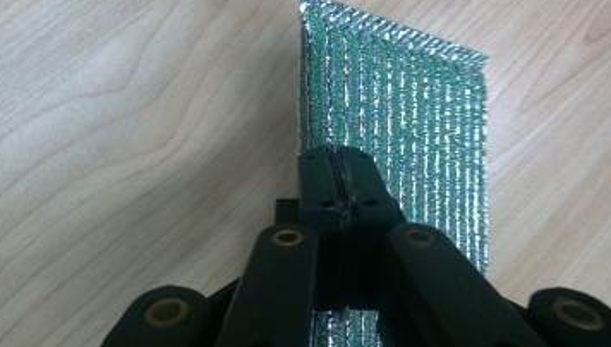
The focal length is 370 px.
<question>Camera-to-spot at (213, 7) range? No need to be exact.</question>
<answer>0.14 metres.</answer>
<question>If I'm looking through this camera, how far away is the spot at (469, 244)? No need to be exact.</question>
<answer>0.15 metres.</answer>
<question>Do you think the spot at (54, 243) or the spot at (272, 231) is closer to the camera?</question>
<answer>The spot at (272, 231).</answer>
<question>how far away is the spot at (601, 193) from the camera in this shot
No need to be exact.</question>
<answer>0.18 metres.</answer>
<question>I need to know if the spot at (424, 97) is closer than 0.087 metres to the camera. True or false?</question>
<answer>False.</answer>
